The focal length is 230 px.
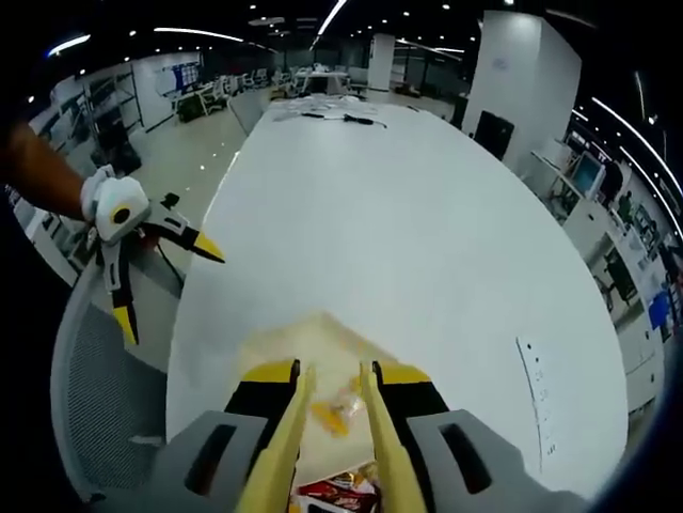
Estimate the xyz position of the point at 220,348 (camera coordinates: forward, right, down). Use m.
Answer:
(0.274, -0.166, 0.123)

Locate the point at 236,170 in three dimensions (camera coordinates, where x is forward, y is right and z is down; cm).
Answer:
(57.9, -29.6, -27.0)

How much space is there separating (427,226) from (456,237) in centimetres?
7.1

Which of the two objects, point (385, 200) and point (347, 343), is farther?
point (385, 200)

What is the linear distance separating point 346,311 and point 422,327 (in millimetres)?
118

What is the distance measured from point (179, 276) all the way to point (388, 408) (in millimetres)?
414

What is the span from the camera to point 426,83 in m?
4.149

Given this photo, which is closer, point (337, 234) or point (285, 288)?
point (285, 288)

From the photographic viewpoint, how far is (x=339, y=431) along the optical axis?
0.685 feet

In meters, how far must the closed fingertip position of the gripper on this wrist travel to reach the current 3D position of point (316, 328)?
0.170

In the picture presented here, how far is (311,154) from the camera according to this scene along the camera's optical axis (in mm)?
647

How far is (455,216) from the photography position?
1.621ft

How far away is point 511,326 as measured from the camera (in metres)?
0.313

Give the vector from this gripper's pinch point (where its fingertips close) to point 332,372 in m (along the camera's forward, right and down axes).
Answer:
(0.137, -0.017, 0.085)

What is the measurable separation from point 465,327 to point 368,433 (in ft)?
0.730

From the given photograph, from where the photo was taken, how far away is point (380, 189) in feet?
1.759

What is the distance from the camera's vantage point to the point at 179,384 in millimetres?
230

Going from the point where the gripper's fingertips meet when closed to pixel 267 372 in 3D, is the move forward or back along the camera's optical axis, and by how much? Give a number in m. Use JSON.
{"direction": "back", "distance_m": 0.040}

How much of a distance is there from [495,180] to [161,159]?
4195mm

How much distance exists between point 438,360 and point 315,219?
1.122 feet

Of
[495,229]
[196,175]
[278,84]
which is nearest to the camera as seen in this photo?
[495,229]

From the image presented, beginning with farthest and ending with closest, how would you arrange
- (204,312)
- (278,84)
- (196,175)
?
(278,84), (196,175), (204,312)

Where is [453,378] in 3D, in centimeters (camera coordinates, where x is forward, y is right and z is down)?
(26.3, 16.7, 16.7)

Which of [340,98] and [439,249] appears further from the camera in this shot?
[340,98]

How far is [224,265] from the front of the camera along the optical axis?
1.201ft

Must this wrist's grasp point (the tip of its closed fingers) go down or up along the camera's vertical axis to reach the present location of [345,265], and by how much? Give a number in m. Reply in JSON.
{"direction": "up", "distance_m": 0.050}

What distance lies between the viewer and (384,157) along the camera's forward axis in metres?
0.664
